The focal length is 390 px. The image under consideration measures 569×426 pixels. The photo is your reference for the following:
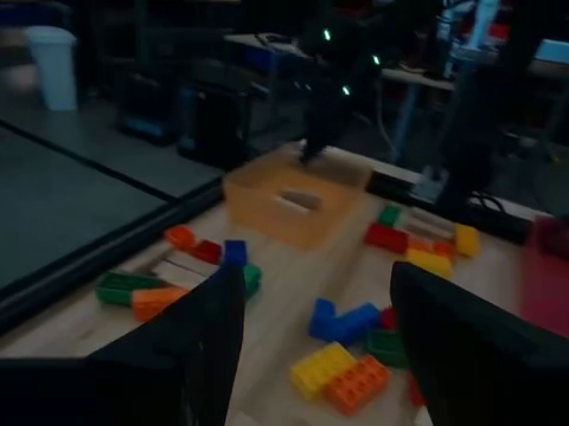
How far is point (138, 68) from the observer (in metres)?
2.76

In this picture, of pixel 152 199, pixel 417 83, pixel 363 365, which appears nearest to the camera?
pixel 363 365

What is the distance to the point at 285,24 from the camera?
11.799ft

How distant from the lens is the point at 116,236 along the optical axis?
1932 millimetres

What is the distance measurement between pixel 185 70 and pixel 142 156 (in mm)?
1116

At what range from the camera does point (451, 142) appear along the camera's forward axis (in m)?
0.69

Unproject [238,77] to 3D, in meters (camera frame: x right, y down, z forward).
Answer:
(-0.426, -1.271, 3.607)

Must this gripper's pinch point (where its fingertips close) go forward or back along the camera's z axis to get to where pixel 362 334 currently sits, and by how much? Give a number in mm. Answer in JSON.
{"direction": "forward", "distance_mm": 334}

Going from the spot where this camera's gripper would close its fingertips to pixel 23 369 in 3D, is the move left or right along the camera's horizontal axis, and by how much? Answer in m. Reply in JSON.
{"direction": "left", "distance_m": 0.035}

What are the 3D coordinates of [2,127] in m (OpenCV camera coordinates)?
(-2.090, -0.638, 2.843)

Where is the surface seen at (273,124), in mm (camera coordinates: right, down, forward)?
(-101, -809, 3534)

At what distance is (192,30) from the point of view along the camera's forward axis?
343.1 cm

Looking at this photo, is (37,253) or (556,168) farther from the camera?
(556,168)

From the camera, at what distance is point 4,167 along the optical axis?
238.3cm

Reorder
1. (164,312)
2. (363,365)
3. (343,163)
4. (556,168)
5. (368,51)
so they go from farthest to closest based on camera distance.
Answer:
(556,168)
(343,163)
(368,51)
(363,365)
(164,312)

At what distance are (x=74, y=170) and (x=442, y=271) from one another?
8.176 feet

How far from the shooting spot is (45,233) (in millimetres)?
1895

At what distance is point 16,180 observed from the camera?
227.7 cm

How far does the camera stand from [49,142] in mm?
2752

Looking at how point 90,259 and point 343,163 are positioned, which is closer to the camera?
point 90,259

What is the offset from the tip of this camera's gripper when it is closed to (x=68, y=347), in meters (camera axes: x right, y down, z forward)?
(-0.237, 0.121, 0.289)

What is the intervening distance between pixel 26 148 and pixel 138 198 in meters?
1.03

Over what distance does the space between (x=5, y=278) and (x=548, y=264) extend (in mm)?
1900

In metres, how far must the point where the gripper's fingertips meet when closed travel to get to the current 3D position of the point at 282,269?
0.44

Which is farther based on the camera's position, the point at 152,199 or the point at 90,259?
the point at 152,199

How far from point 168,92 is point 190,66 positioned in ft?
2.94

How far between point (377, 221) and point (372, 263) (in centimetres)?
10.8
